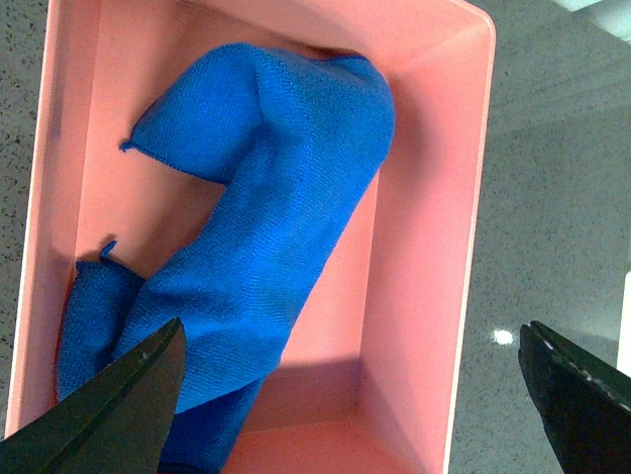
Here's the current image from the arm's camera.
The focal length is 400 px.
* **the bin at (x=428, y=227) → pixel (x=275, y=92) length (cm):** 15
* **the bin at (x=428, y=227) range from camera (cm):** 30
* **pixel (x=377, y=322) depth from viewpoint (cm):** 34
